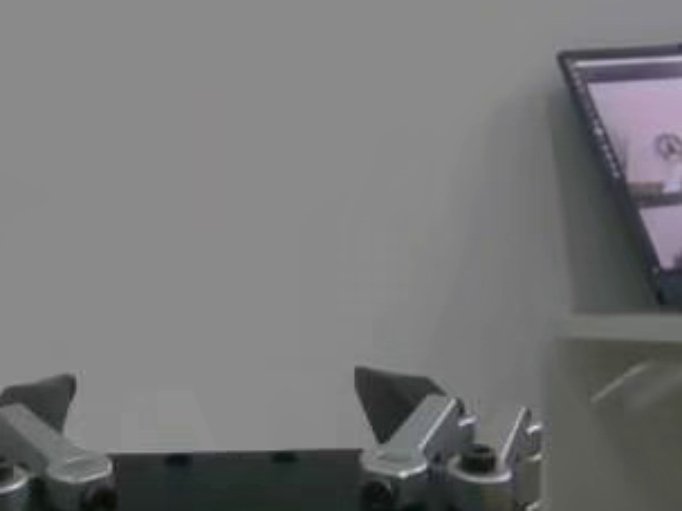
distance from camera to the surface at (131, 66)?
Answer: ~25.1 in
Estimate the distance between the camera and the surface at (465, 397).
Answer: ~29.5 in
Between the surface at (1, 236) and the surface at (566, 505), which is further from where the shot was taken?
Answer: The surface at (566, 505)
